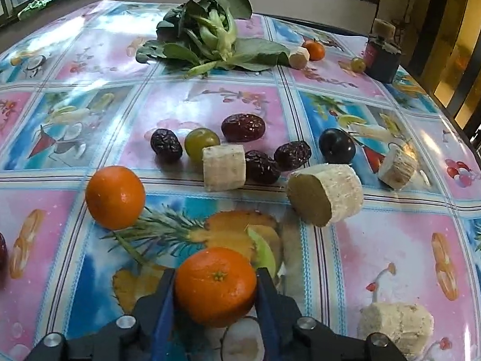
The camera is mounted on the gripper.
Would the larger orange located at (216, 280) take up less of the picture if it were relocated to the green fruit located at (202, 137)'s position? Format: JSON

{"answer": "yes"}

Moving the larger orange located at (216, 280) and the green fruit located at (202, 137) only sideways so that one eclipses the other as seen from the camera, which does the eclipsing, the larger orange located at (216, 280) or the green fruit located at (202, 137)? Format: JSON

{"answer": "the larger orange"}

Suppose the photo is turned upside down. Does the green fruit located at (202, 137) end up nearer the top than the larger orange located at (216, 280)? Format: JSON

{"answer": "no"}

